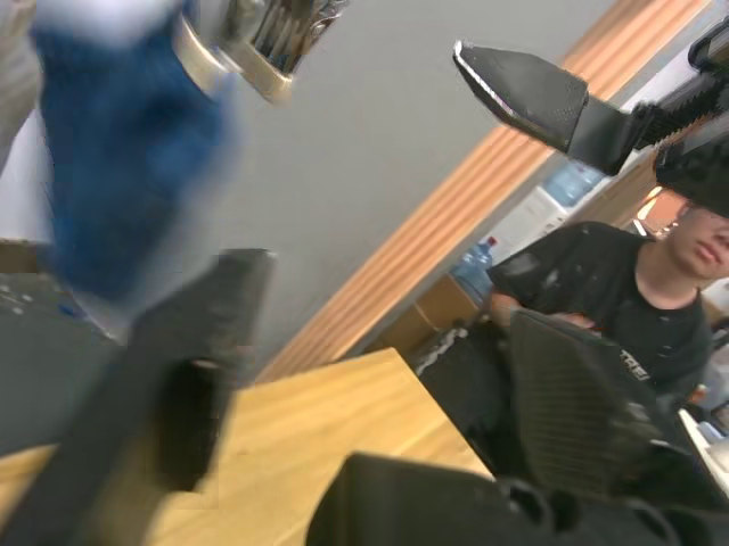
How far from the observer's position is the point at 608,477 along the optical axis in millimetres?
71

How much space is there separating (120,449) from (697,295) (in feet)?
3.69

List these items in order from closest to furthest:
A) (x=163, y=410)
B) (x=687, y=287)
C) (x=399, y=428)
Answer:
1. (x=163, y=410)
2. (x=399, y=428)
3. (x=687, y=287)

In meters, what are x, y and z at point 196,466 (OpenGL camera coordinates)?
(-0.028, -0.033, -0.075)

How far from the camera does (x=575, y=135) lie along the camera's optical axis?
16.7cm

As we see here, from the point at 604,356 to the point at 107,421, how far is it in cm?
8.2

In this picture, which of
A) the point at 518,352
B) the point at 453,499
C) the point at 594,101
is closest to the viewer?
the point at 453,499

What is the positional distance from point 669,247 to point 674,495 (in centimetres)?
101.5

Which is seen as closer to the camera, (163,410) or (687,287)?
(163,410)

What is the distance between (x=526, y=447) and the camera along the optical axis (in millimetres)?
89

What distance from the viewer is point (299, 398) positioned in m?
0.48

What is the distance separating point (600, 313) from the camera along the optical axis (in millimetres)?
929

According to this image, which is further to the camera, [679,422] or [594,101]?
[594,101]

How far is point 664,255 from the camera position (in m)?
0.90

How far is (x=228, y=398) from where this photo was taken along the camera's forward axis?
0.07 meters

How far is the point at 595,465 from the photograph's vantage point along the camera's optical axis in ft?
0.24

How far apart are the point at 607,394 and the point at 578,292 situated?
3.120 feet

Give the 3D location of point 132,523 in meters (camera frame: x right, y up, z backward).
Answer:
(-0.033, -0.037, -0.064)

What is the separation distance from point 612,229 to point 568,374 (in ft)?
3.24

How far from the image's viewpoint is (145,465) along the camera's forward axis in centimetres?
6.5

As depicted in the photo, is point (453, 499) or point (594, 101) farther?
point (594, 101)

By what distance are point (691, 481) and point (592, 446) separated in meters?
0.02

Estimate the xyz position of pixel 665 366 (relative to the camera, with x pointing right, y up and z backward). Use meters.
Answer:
(0.642, -0.202, -0.933)
